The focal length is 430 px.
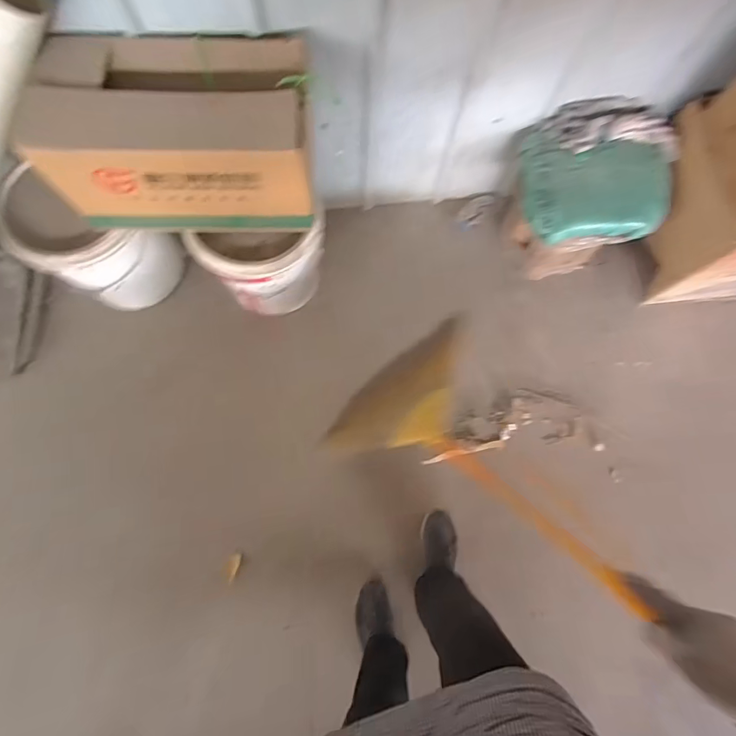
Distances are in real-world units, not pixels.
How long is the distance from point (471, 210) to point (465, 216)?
1.11 inches

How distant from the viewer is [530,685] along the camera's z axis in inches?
21.98

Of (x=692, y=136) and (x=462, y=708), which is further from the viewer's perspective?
(x=692, y=136)

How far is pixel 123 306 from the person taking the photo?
1.291 m

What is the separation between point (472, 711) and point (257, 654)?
2.650 ft

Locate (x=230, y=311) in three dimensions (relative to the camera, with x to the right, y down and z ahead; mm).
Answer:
(-401, -165, 1256)

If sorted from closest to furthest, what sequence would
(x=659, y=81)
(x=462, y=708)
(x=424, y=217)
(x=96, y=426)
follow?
(x=462, y=708)
(x=659, y=81)
(x=424, y=217)
(x=96, y=426)

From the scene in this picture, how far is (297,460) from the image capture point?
1.311 meters

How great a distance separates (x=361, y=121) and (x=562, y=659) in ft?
5.139

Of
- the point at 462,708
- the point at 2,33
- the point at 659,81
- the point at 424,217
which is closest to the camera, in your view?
the point at 462,708

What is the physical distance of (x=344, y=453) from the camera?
133.9cm

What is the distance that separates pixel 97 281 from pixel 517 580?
1458mm

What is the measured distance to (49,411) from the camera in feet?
4.839

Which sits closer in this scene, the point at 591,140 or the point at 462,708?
the point at 462,708

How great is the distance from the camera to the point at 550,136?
1120 millimetres

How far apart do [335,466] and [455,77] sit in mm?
1072

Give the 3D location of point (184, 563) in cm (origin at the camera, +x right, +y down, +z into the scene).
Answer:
(-47.3, 50.0, 113.3)

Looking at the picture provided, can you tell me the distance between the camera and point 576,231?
3.611 feet

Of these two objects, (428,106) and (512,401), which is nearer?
(428,106)

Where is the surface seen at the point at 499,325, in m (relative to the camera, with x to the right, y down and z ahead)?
(0.405, -0.133, 1.323)

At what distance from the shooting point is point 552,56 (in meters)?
0.929

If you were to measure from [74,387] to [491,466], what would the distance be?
143.3 cm

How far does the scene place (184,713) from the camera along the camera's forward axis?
1.075 metres
